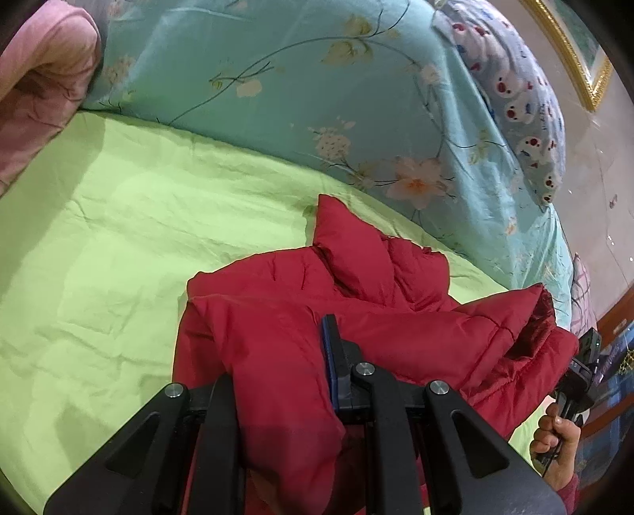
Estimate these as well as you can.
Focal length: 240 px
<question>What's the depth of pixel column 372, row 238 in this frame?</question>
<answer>315 mm</answer>
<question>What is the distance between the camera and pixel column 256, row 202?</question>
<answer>306 mm</answer>
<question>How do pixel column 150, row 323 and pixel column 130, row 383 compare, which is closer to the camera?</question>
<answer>pixel column 130, row 383</answer>
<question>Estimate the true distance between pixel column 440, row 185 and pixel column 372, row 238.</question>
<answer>161 mm</answer>
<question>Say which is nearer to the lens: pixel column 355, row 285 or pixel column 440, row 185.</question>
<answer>pixel column 355, row 285</answer>
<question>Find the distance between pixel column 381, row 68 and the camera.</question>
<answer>219 mm</answer>
